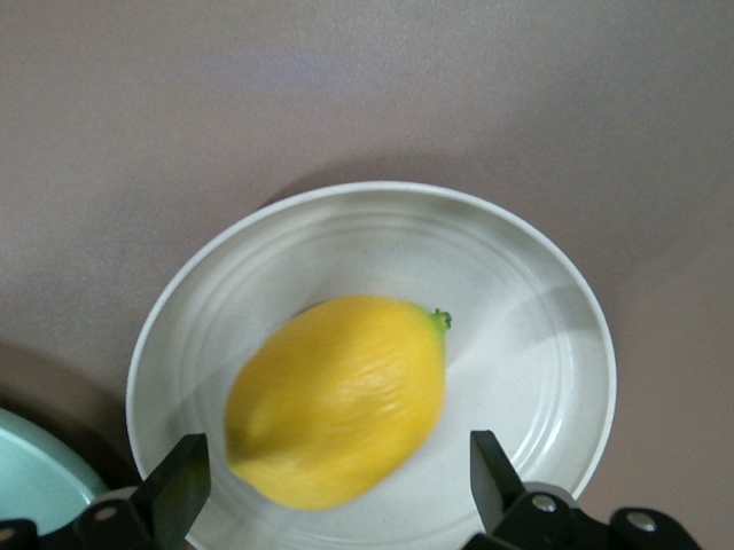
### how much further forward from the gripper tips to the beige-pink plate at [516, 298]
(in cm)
2.8

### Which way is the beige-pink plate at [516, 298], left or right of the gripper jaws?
right

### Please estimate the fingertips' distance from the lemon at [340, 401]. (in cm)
2.7

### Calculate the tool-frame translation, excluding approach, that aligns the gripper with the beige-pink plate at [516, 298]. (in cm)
7.3 right, 4.8 up

